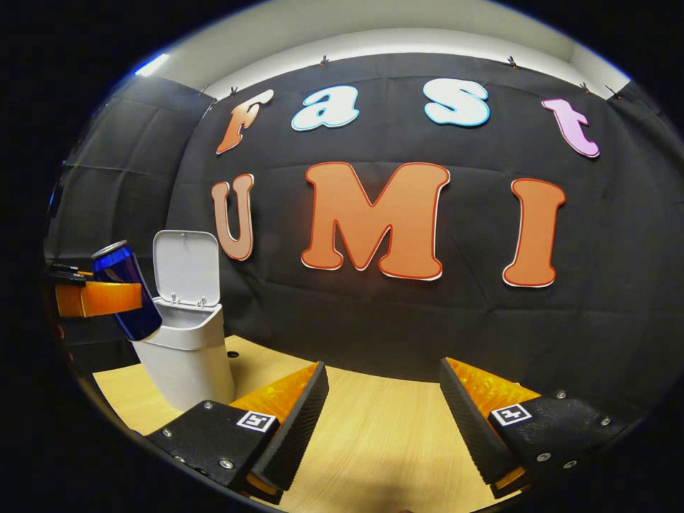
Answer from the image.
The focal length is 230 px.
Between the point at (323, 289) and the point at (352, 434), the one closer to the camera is the point at (352, 434).
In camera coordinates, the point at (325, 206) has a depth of 0.57 metres.
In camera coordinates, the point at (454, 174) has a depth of 0.44 metres.
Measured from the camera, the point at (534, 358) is 0.40 metres away.
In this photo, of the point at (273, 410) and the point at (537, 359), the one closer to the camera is the point at (273, 410).
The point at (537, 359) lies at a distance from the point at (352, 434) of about 0.55 metres.
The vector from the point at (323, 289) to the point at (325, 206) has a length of 0.25 metres.
